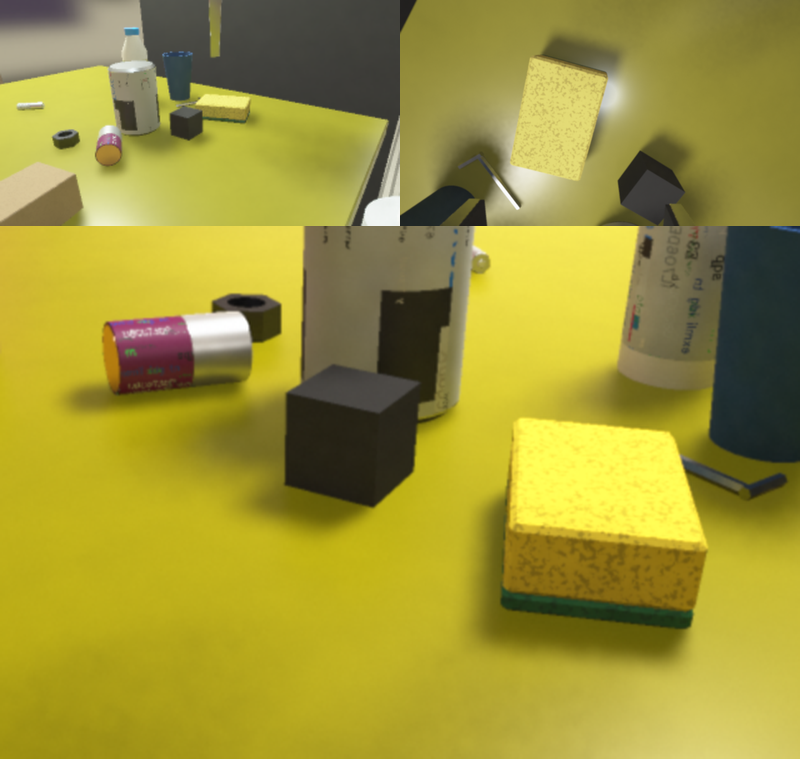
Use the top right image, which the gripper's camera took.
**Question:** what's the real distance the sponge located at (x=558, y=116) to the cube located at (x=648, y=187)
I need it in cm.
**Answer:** around 9.3 centimetres

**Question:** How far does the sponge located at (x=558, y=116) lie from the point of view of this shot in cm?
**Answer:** around 19.2 centimetres

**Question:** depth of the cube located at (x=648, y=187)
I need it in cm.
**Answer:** around 19.9 centimetres

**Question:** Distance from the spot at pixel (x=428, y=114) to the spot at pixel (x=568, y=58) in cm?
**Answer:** around 13.8 centimetres

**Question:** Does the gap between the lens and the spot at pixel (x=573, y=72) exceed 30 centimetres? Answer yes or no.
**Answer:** no

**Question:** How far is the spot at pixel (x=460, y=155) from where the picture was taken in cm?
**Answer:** around 23.4 centimetres

